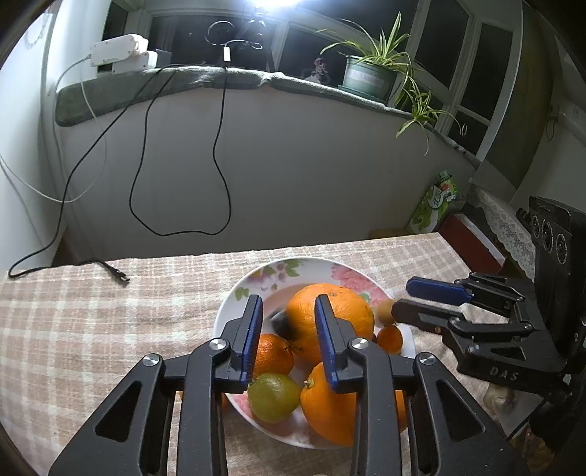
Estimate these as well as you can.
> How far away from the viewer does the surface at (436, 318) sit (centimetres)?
12.2 centimetres
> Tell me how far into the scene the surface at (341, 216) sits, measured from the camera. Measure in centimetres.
70.3 centimetres
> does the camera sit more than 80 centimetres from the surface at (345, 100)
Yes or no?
No
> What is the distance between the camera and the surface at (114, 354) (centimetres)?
13.5 centimetres
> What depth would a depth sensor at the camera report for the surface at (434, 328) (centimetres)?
11.9 centimetres
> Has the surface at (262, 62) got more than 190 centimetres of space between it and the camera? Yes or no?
No
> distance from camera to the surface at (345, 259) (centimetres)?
29.5 centimetres
